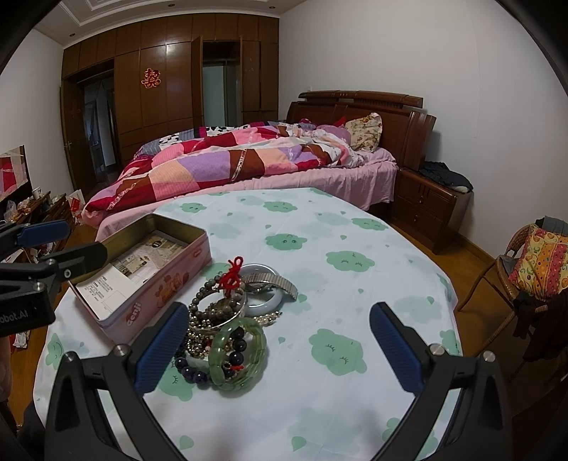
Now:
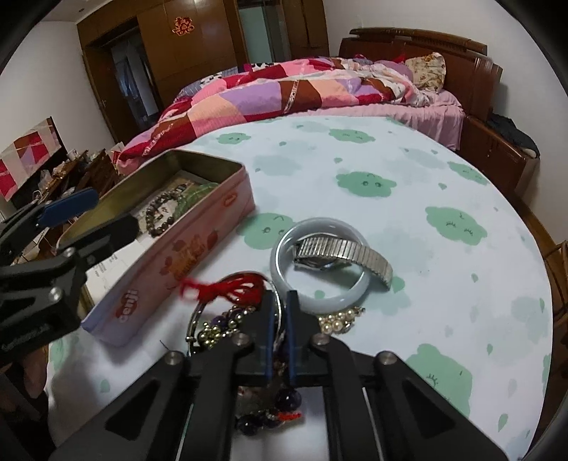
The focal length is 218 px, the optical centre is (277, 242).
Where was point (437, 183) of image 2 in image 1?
[339, 235]
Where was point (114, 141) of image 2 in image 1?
[73, 188]
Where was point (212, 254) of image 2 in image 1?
[185, 288]
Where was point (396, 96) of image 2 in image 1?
[332, 160]
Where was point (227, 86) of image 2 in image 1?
[184, 151]
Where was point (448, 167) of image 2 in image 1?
[351, 222]
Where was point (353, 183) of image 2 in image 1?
[277, 241]
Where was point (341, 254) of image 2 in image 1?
[263, 280]
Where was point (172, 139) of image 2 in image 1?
[134, 198]
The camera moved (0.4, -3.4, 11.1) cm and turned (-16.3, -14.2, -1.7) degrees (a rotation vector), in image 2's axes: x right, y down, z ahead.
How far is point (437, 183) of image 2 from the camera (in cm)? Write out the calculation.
Match in image 1: (339, 235)
Lens distortion: too large to triangulate
Depth ≈ 19.6 cm
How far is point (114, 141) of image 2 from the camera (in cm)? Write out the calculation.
Match in image 1: (73, 188)
Lens distortion: too large to triangulate
Depth ≈ 233.6 cm
